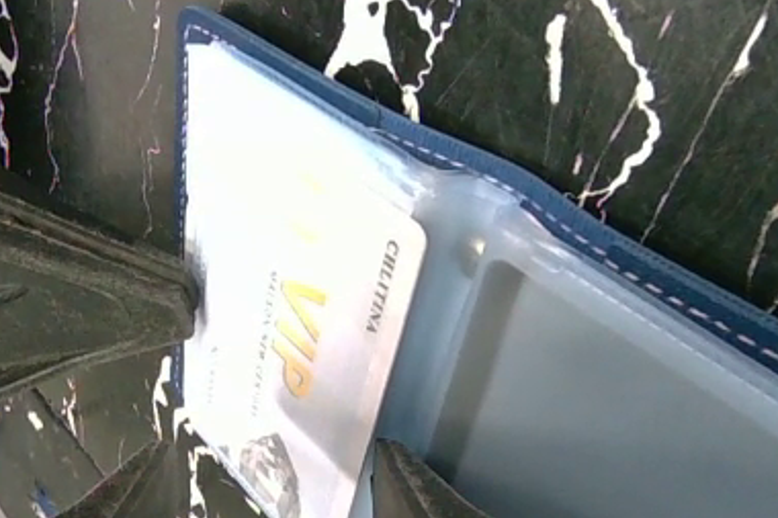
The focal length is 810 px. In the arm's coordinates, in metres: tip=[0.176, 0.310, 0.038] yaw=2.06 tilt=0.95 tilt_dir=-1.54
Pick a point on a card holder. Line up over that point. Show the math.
Card holder: pixel (678, 443)
Where the gripper would land: (324, 437)
Gap right in the picture ~ 0.062 m
Gap up in the picture ~ 0.029 m
Picture right, in the arm's axes = (cos(yaw), sin(yaw)) = (cos(2.06), sin(2.06)) = (-0.470, 0.883)
Picture up, in the arm's axes = (-sin(yaw), cos(yaw)) = (-0.883, -0.470)
Move = gap right * picture right + gap up * picture up = 0.062 * (-0.470, 0.883) + 0.029 * (-0.883, -0.470) = (-0.055, 0.041) m
New position = tip + move = (0.176, 0.310) + (-0.055, 0.041) = (0.121, 0.351) m
Distance to move = sqrt((-0.055)**2 + 0.041**2) = 0.069 m
Lined up before the move (within 0.02 m)? 0.069 >= 0.02, so no
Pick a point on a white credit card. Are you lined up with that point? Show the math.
White credit card: pixel (306, 259)
Where the gripper would land: (324, 437)
Gap right in the picture ~ -0.004 m
Gap up in the picture ~ 0.036 m
Picture right, in the arm's axes = (cos(yaw), sin(yaw)) = (cos(2.06), sin(2.06)) = (-0.470, 0.883)
Picture up, in the arm's axes = (-sin(yaw), cos(yaw)) = (-0.883, -0.470)
Move = gap right * picture right + gap up * picture up = -0.004 * (-0.470, 0.883) + 0.036 * (-0.883, -0.470) = (-0.030, -0.020) m
New position = tip + move = (0.176, 0.310) + (-0.030, -0.020) = (0.146, 0.290) m
Distance to move = sqrt((-0.030)**2 + (-0.020)**2) = 0.036 m
Lined up (within 0.02 m)? 0.036 >= 0.02, so no
